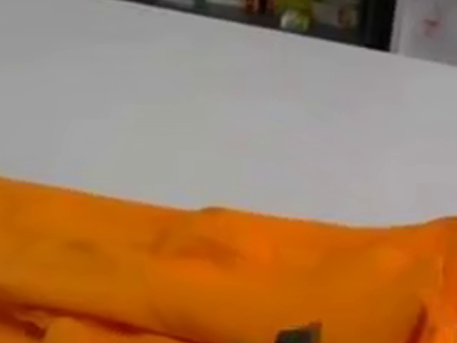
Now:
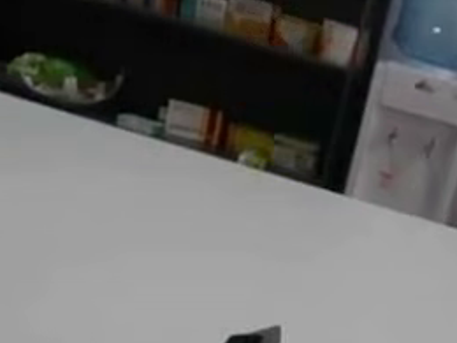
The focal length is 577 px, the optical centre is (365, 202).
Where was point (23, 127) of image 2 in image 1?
[62, 16]
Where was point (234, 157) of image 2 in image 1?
[275, 20]
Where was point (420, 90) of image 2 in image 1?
out of view
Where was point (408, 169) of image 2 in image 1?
[454, 14]
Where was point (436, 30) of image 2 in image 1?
out of view
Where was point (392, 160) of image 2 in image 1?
[436, 6]
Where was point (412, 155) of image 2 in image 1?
out of view
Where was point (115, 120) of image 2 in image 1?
out of view
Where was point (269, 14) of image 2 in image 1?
out of view
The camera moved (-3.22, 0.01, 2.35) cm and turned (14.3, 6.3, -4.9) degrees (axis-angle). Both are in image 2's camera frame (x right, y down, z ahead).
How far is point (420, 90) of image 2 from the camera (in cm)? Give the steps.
In image 1: out of view, so can't triangulate
Depth ≈ 152.7 cm
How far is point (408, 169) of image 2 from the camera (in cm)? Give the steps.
In image 1: (454, 14)
Lens distortion: small
Corrected for the turn = (454, 14) rotated by (-14.3, -6.3, 4.9) degrees = (396, 170)
Parallax in x = 396 - 408 = -12 px
Pixels from centre = 396 - 365 = 31 px
Depth = (focal length * move right - pixels from centre * move ahead) / parallax = (577 * (-3.22) - 31 * 2.35) / (-12) = (-1857.94 - 72.85) / (-12) = -1930.79 / (-12) = 160.9 cm
